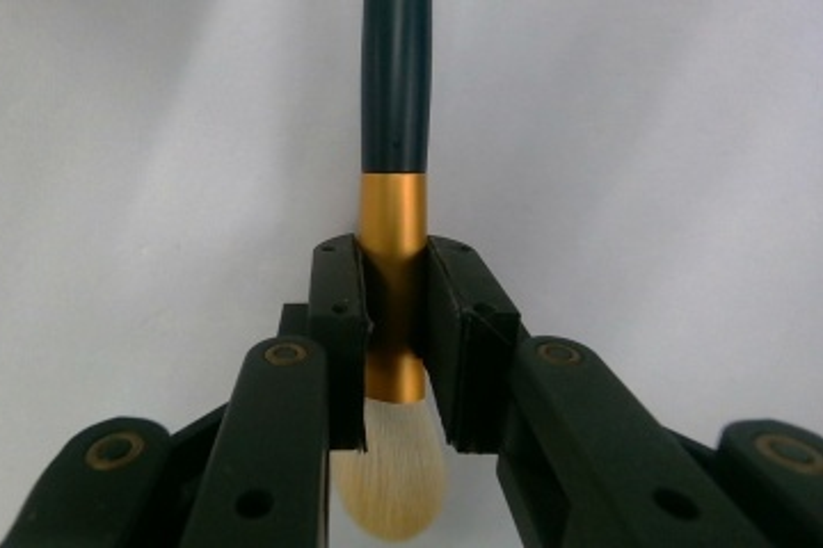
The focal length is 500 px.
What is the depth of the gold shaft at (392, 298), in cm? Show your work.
Actual size ≈ 4.1 cm
Opposite edges: (392, 174), (392, 400)
Apparent size = 400 - 174 = 226 px
Distance from the camera = focal length × actual size / apparent size = 500 × 4.1 / 226 = 9.1 cm
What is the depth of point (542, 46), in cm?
11.2
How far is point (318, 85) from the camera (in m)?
0.11
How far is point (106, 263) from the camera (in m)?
0.12
